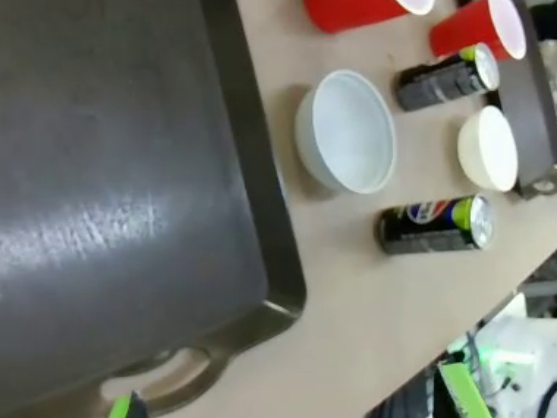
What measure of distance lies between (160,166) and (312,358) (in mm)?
223

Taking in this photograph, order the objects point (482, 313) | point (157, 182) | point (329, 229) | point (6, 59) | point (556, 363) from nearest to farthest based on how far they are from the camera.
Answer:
point (6, 59) → point (157, 182) → point (329, 229) → point (482, 313) → point (556, 363)

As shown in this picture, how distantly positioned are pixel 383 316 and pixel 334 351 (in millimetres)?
80

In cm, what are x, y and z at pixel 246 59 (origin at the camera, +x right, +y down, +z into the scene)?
(-2.5, -12.3, 42.5)

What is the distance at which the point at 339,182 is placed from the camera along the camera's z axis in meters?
0.47

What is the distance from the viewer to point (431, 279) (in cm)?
60.9

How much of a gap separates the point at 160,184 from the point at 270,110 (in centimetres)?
13.1

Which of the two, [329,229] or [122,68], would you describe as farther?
[329,229]

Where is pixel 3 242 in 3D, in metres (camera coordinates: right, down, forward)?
(-0.174, 0.023, 0.307)

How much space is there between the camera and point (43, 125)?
1.090ft

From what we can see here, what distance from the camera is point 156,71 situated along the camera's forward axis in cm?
39.9

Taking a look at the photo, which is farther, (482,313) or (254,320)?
(482,313)

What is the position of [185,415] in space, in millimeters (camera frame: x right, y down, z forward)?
(-71, 160, 387)

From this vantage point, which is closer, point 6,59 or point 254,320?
point 6,59

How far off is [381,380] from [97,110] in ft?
1.26

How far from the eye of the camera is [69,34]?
13.79 inches

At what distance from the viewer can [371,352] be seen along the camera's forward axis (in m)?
0.53

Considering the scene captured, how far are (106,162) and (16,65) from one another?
9.4 centimetres

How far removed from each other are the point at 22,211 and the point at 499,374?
943 millimetres

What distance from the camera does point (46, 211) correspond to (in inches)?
12.98

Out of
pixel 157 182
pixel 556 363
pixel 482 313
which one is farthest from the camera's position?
pixel 556 363

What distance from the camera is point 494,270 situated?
2.354ft

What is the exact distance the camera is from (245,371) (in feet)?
1.40
